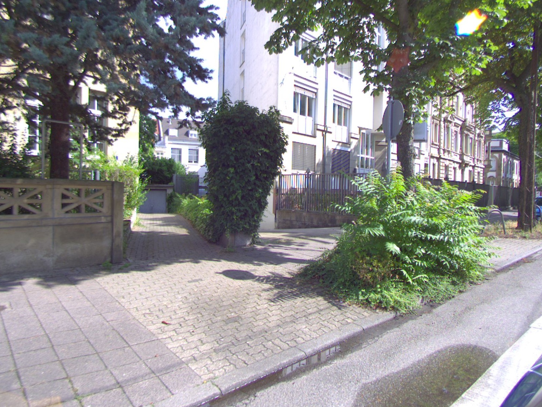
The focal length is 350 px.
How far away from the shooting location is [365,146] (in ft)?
83.8

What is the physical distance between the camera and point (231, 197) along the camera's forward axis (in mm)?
7629

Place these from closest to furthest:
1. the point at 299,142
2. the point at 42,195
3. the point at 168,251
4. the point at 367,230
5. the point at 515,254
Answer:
the point at 367,230 < the point at 42,195 < the point at 168,251 < the point at 515,254 < the point at 299,142

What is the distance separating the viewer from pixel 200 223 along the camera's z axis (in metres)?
10.5

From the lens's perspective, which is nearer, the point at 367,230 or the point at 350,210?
the point at 367,230

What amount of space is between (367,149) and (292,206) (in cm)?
1298

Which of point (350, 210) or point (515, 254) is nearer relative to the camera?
point (350, 210)

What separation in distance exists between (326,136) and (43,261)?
17472 mm

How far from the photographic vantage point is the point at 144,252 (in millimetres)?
7177

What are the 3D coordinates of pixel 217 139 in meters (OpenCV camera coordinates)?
(-1.17, -1.35, 7.56)

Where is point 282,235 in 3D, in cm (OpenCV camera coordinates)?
(33, 89, 1028)

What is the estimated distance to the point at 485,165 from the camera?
4619cm

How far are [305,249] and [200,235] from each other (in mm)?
3130

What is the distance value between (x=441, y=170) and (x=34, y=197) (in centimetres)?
3622

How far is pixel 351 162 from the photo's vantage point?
23020 mm

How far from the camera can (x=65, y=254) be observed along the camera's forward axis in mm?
5536

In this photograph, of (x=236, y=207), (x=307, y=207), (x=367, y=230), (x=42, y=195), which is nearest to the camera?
(x=367, y=230)

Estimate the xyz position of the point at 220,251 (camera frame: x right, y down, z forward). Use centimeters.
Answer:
(-109, 99, 755)

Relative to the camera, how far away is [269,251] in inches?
303

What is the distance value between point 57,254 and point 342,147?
19.1 metres

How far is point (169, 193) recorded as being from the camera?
29.2m

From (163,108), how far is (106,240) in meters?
2.44

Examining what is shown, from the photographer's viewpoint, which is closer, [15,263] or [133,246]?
[15,263]
